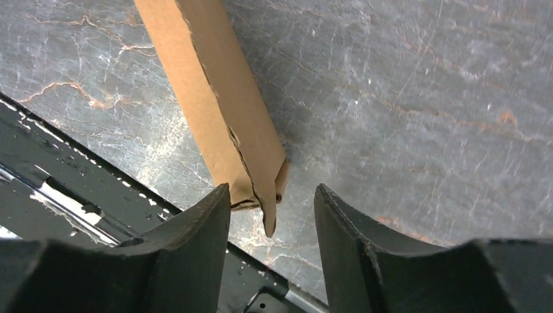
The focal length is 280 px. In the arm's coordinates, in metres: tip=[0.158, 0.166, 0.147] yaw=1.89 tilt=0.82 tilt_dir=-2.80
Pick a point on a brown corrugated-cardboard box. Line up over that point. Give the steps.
Brown corrugated-cardboard box: pixel (204, 97)
Going straight down, the gripper lands at: (272, 186)
Gap right in the picture ≈ -0.033 m
Gap up in the picture ≈ 0.047 m
Picture right, in the arm's axes = (cos(yaw), sin(yaw)) = (cos(1.89), sin(1.89)) = (-0.314, 0.949)
Picture up, in the arm's axes = (-sin(yaw), cos(yaw)) = (-0.949, -0.314)
Move = gap right × picture right + gap up × picture up = -0.033 × (-0.314, 0.949) + 0.047 × (-0.949, -0.314) = (-0.034, -0.046) m
New position = tip + move = (0.158, 0.166) + (-0.034, -0.046) = (0.124, 0.120) m
Distance to move = √((-0.034)² + (-0.046)²) = 0.057 m
Lined up before moving (within 0.02 m)? 0.057 ≥ 0.02, so no
